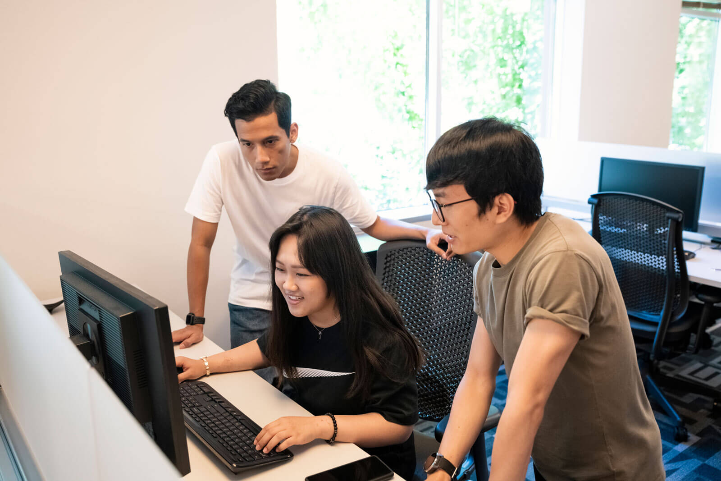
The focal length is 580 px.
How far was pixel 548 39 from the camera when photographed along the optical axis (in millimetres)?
4184

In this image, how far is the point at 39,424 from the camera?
120cm

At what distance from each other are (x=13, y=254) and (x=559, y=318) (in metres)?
2.10

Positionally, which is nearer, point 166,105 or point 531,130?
point 166,105

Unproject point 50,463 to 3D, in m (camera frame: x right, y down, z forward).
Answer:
(-0.62, 0.44, 1.16)

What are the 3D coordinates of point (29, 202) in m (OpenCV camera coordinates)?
(-1.26, -0.14, 2.22)

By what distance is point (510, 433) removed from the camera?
99cm

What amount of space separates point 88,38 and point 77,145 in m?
0.41

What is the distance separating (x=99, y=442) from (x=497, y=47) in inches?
147

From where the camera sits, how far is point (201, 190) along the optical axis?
201 cm

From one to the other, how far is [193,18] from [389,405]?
6.15 feet

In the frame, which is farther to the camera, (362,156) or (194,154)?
(362,156)

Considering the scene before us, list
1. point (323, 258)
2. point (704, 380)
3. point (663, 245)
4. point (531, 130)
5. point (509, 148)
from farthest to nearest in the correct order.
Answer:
point (531, 130) → point (704, 380) → point (663, 245) → point (323, 258) → point (509, 148)

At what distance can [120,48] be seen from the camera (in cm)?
231

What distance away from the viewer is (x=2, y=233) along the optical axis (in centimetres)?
219

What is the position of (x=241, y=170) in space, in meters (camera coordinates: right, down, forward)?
(-0.42, -0.25, 2.04)

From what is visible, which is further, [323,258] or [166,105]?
[166,105]

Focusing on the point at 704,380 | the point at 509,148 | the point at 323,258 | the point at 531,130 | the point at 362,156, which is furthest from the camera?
the point at 531,130

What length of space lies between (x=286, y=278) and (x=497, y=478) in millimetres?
664

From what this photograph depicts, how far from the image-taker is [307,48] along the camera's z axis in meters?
3.13

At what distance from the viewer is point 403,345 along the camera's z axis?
138 cm

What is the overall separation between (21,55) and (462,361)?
1908 millimetres

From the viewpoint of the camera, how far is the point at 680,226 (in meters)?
2.31
